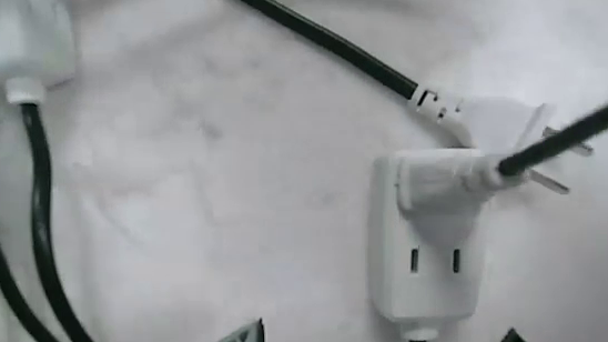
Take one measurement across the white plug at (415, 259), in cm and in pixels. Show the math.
Real size ≈ 5.2 cm
Edge pixels: (391, 321), (459, 149)
Apparent size = √((459 - 391)² + (321 - 149)²) = 185 px
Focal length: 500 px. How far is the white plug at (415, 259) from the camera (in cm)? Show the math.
Distance = focal length · real size / apparent size = 500 · 5.2 / 185 = 14.1 cm
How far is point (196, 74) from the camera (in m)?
0.149
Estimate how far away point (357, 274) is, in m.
0.156
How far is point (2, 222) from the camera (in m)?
0.166
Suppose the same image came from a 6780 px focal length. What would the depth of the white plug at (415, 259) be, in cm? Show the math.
Distance = focal length · real size / apparent size = 6780 · 5.2 / 185 = 190.6 cm
